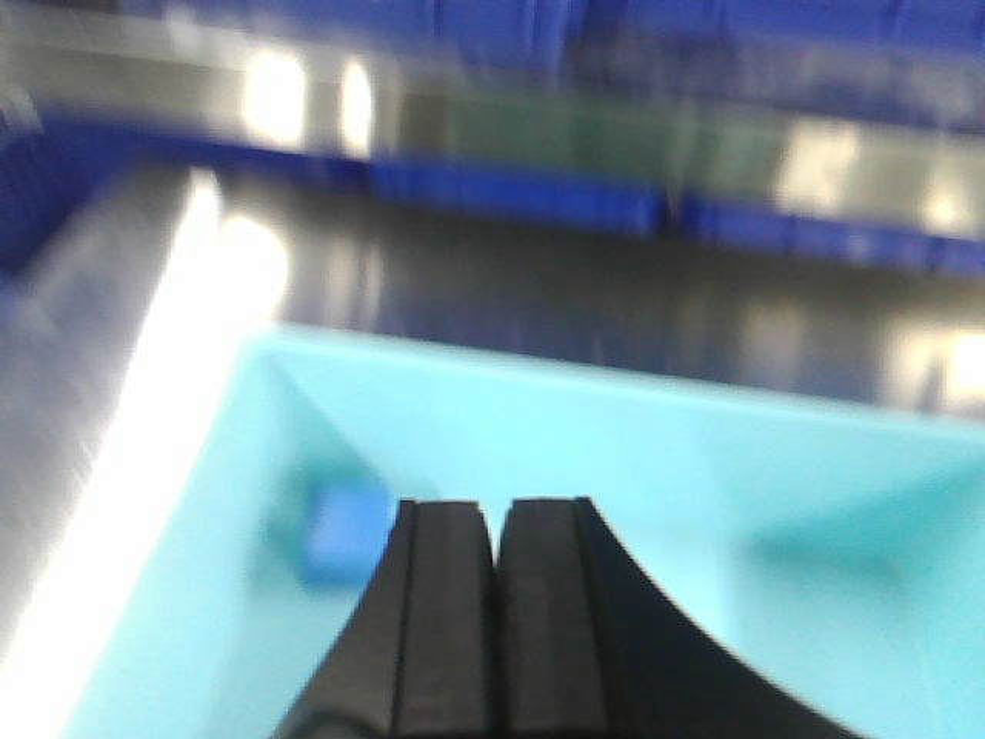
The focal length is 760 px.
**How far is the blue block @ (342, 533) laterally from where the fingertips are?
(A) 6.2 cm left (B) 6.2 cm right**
(A) 6.2 cm left

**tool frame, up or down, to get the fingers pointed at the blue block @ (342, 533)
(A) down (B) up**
(A) down

